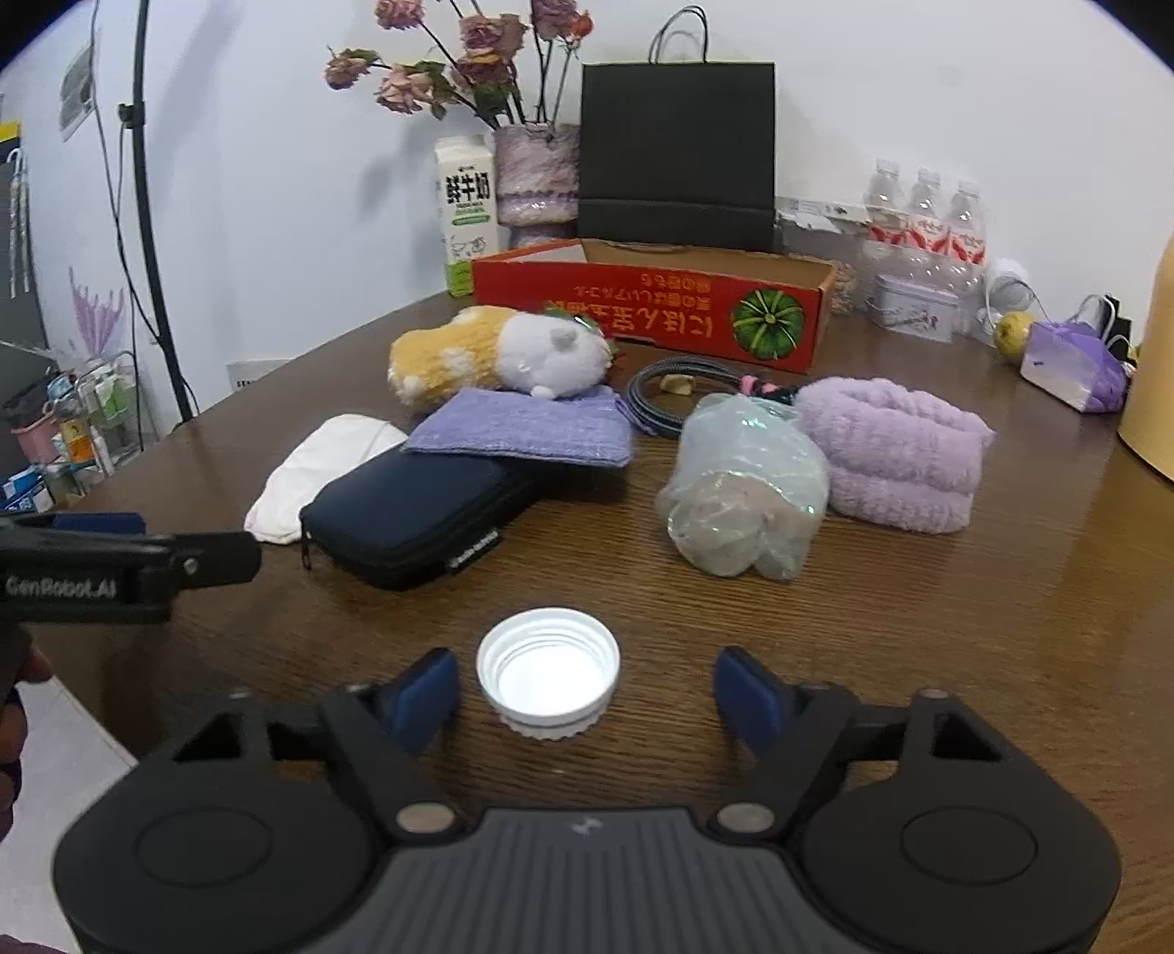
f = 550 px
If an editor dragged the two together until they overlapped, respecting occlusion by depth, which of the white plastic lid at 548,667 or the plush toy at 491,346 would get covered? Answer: the plush toy
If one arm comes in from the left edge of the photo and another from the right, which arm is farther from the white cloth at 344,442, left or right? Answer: right
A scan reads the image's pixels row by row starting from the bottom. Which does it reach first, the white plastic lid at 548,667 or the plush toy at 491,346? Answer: the white plastic lid
